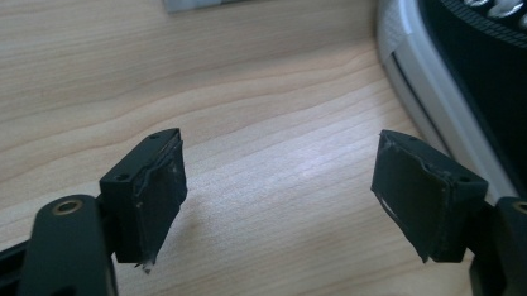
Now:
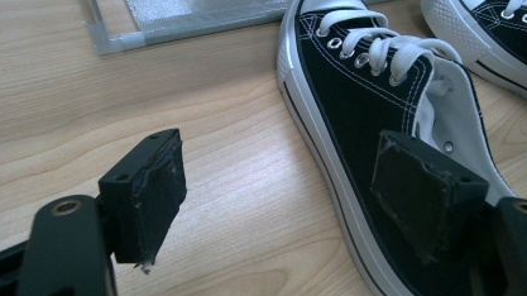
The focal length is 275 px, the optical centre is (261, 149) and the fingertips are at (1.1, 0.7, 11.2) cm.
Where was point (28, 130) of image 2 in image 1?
[91, 95]
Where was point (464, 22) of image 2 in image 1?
out of view
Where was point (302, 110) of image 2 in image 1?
[420, 88]
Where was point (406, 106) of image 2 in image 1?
out of view
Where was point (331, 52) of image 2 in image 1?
[476, 10]
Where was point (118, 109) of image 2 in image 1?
[190, 75]
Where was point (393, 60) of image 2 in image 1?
out of view
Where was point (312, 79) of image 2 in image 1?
[443, 45]
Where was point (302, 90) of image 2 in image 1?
[427, 60]
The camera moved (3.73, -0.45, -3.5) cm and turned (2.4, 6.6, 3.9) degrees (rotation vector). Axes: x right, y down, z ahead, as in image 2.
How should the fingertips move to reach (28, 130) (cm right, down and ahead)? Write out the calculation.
Same point in image 1: (91, 95)
Lens distortion: small, but there's too little parallax to triangulate reliably
Estimated depth ≈ 16.5 cm
Right of the camera ≈ -14.2 cm
Down from the camera ≈ -1.2 cm
Offset = (right, down, depth) − fingertips = (-14.2, -1.2, 16.5) − (1.1, 0.7, 11.2) = (-15.3, -1.9, 5.3) cm
Between the fingers? no
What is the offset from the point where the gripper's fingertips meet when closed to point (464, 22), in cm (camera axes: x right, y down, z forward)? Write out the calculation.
Same point in image 1: out of view, so can't triangulate
Estimated depth ≈ 25.2 cm
Right of the camera ≈ 18.9 cm
Down from the camera ≈ -11.9 cm
Offset = (right, down, depth) − fingertips = (18.9, -11.9, 25.2) − (1.1, 0.7, 11.2) = (17.8, -12.6, 14.0) cm
Between the fingers? no
